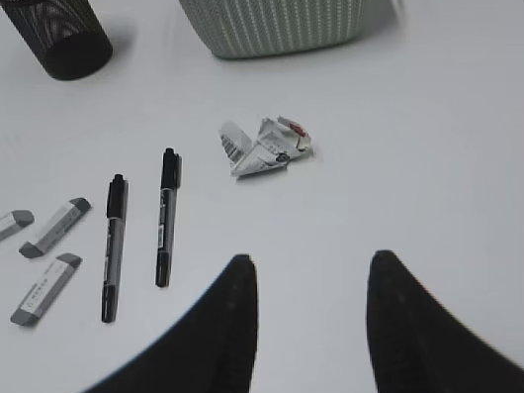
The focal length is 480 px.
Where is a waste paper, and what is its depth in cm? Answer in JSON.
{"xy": [262, 147], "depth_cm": 43.2}
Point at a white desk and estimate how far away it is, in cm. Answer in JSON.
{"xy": [475, 169], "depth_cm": 41.2}
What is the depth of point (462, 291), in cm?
35.2
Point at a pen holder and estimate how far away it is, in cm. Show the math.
Location: (58, 26)
Edge pixels: (22, 36), (87, 1)
Size in the image = sqrt((87 - 22)**2 + (36 - 1)**2) = 74 px
Real size ~ 7.4 cm
Distance from the camera = focal length * real size / size in the image = 480 * 7.4 / 74 = 48.0 cm
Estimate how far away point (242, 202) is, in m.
0.415
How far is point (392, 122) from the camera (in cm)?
45.3
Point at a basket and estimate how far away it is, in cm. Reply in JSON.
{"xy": [272, 9], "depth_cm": 47.0}
